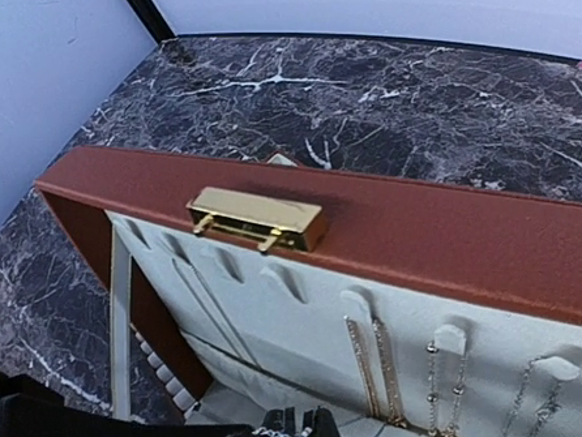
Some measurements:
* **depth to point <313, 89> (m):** 0.491
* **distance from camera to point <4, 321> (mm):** 485
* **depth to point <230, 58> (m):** 0.616
